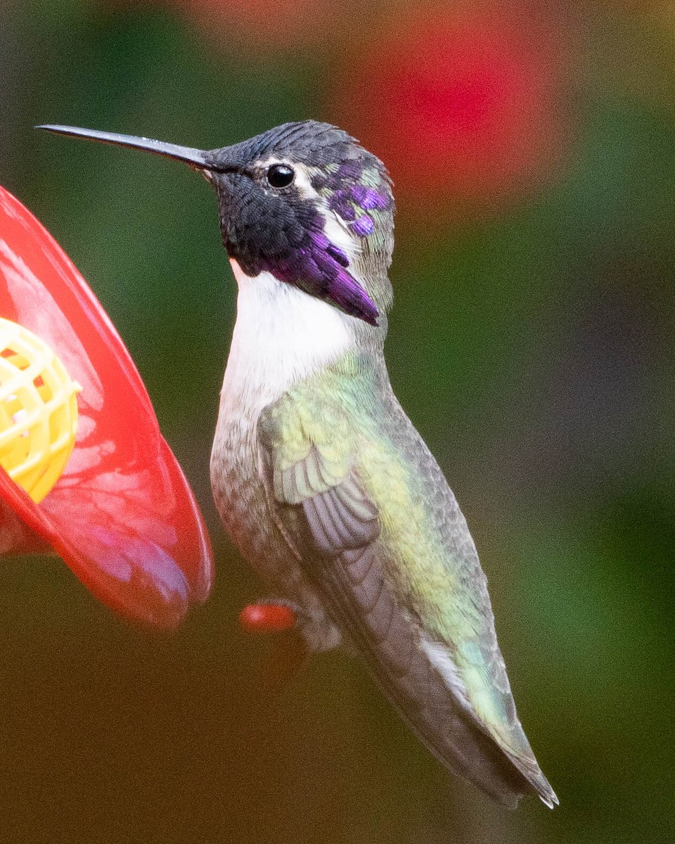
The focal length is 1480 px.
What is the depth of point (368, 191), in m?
0.13
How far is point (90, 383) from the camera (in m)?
0.14
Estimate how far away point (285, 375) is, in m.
0.14
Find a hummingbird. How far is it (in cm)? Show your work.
Location: (349, 449)
Edges: (247, 140), (505, 803)
Apparent span = √((505 - 247)² + (803 - 140)²) = 711 px
Physical span ≈ 6.6 cm
Depth = focal length × physical span / apparent span = 1480 × 6.6 / 711 = 13.7 cm
